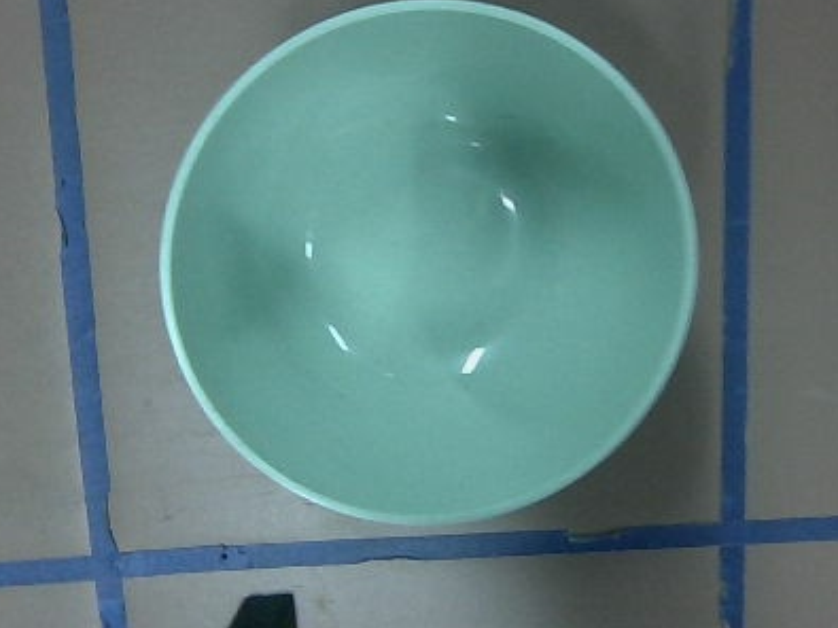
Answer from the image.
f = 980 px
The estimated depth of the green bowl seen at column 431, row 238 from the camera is 34.7 centimeters.
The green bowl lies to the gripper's left.
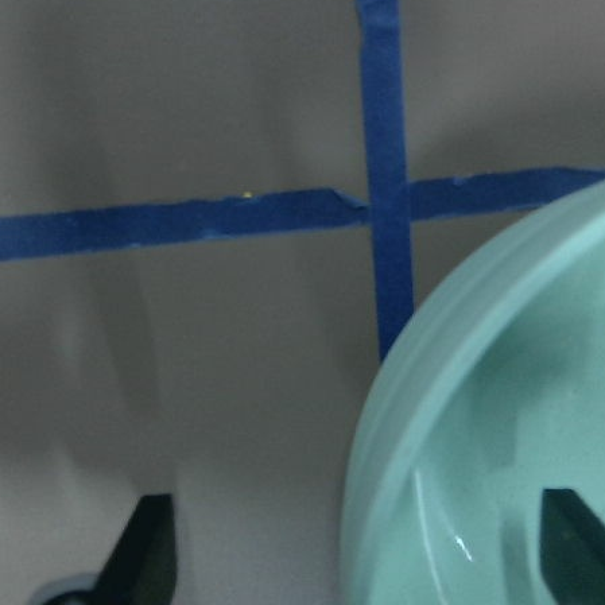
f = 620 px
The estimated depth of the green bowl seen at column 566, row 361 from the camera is 16.9 centimeters.
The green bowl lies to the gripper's right.
